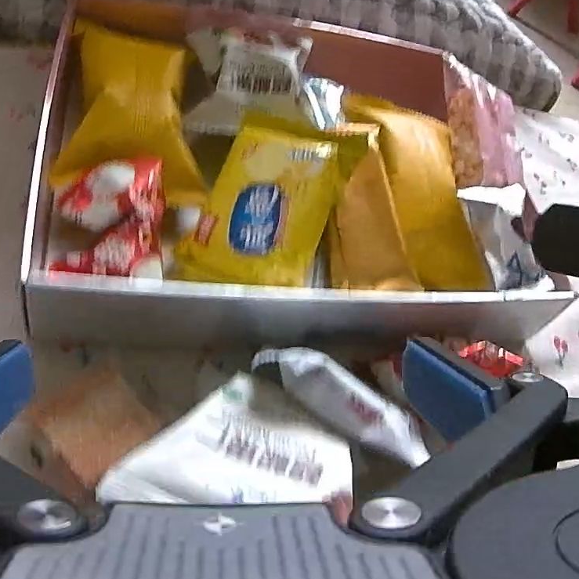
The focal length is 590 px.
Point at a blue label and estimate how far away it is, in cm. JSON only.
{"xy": [262, 209], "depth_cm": 24.4}
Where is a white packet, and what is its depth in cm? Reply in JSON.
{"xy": [222, 460], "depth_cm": 16.8}
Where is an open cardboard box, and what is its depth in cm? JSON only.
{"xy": [285, 307], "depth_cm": 21.2}
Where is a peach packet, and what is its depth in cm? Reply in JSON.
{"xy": [81, 421], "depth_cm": 18.9}
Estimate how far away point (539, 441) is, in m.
0.075
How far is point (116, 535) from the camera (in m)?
0.056
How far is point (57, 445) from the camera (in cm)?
18.2
